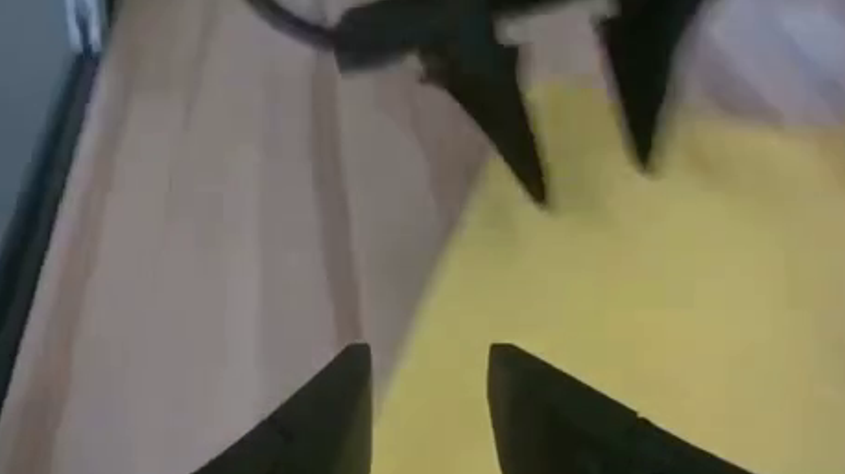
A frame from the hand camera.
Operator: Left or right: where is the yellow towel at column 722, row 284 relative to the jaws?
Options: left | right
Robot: right
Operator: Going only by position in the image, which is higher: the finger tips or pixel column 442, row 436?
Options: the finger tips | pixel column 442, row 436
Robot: the finger tips
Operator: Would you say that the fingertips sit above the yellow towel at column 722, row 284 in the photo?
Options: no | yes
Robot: no
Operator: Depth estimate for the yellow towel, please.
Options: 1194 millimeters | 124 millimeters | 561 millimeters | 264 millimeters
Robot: 264 millimeters
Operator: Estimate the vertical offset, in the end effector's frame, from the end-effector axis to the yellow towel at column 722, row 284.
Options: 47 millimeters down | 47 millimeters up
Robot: 47 millimeters down
